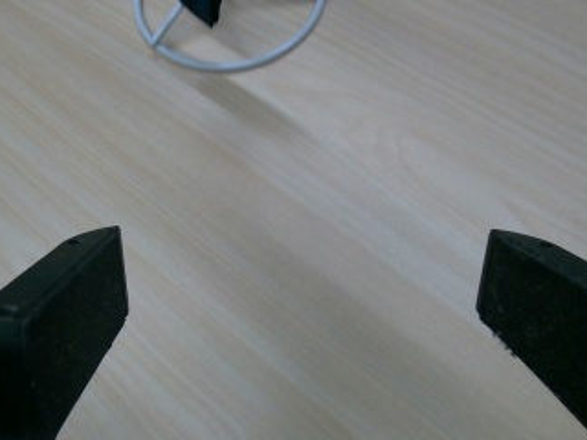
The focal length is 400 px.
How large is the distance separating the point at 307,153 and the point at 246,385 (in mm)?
136

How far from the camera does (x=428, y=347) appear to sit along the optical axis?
20.8cm

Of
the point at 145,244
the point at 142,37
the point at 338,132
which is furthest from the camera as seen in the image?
the point at 142,37

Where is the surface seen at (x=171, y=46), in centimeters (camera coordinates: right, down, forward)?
(-8.5, -12.0, 27.0)

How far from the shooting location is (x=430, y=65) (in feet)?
0.857

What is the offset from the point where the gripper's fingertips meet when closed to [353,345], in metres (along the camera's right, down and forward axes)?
(0.029, 0.059, 0.096)

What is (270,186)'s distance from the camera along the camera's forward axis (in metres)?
0.236

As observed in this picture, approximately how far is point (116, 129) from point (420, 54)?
0.203 metres

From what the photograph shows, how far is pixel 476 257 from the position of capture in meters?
0.223

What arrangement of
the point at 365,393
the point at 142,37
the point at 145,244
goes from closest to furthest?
the point at 365,393 < the point at 145,244 < the point at 142,37

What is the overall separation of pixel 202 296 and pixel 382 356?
0.327 ft

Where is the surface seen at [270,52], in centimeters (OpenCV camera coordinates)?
(-1.6, -11.1, 26.4)

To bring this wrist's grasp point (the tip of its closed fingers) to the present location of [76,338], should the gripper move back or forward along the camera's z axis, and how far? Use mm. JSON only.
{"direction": "back", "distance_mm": 44}

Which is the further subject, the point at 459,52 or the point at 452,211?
the point at 459,52

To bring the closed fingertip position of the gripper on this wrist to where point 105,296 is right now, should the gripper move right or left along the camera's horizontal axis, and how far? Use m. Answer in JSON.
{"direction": "left", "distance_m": 0.040}

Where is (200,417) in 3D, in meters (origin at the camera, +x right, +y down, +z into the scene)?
(-0.047, 0.099, 0.197)

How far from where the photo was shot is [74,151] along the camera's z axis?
245 mm

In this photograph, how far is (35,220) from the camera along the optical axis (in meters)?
0.231

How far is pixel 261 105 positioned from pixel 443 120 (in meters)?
0.112

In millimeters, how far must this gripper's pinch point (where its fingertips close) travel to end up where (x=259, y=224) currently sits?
118

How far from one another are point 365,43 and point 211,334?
0.685 feet

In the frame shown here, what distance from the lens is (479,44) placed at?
26.5cm

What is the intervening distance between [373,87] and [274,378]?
0.604ft

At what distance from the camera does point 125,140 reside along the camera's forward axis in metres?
0.247

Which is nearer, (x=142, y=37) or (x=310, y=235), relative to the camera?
(x=310, y=235)

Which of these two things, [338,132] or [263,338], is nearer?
[263,338]

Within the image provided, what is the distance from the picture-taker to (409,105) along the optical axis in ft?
0.828
